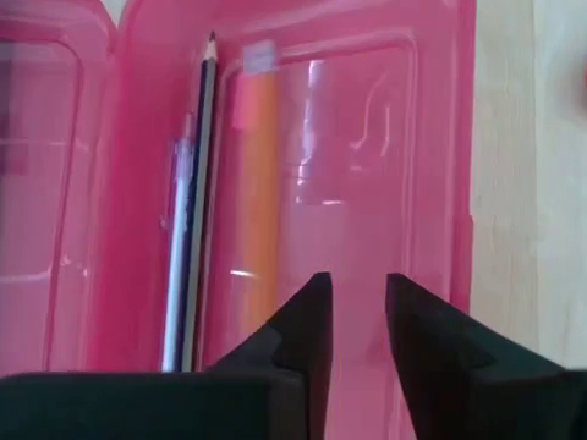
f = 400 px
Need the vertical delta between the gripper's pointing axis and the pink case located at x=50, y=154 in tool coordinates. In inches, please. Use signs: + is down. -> -0.9
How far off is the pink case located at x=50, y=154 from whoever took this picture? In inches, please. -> 7.2
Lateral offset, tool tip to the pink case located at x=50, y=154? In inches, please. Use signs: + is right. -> -5.4
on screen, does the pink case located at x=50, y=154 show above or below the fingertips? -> above
